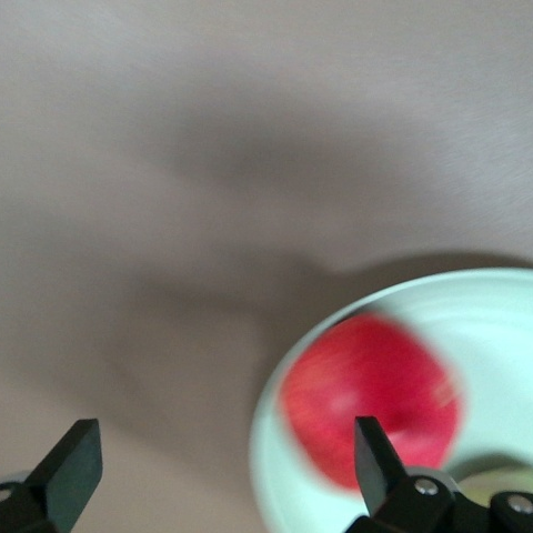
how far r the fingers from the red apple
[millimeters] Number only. 70
